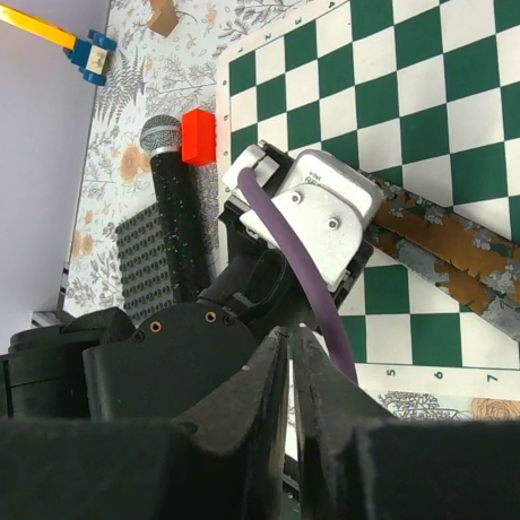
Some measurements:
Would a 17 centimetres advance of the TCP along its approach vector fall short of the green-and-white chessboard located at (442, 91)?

yes

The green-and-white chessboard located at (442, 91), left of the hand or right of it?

right

